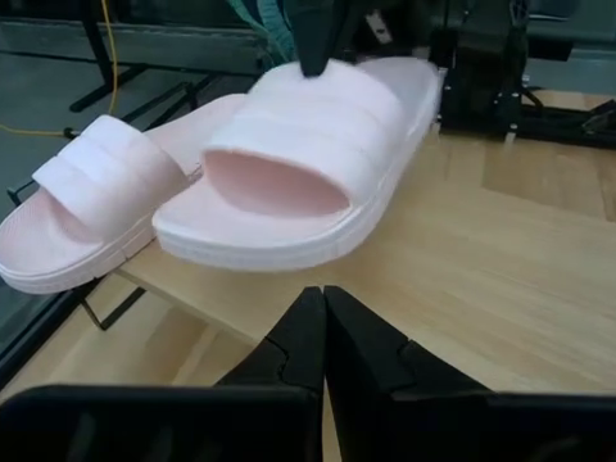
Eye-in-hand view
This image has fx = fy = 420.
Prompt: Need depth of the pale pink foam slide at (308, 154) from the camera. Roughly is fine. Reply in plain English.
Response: The depth of the pale pink foam slide at (308, 154) is 8 in.

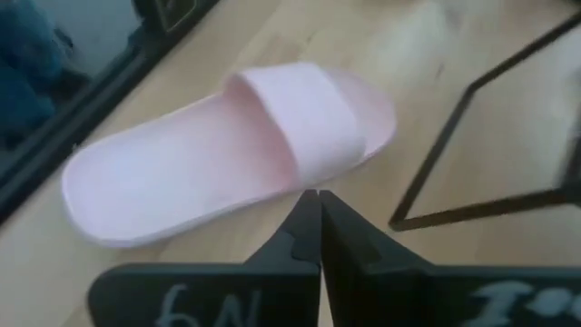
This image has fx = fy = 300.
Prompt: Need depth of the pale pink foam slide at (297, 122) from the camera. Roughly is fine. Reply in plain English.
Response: The depth of the pale pink foam slide at (297, 122) is 7 in.

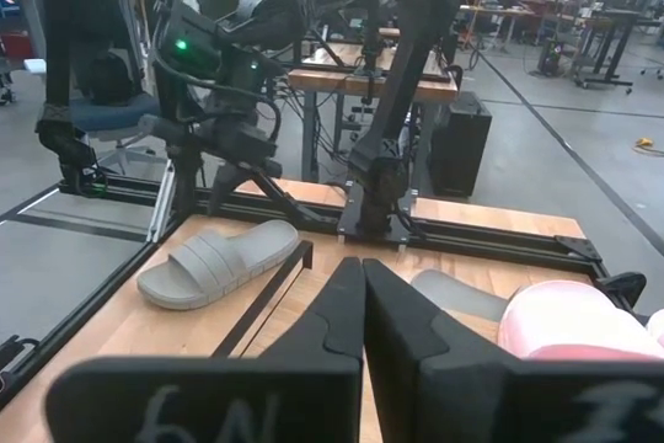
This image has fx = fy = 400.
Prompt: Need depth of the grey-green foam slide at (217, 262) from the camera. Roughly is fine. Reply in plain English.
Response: The depth of the grey-green foam slide at (217, 262) is 22 in.

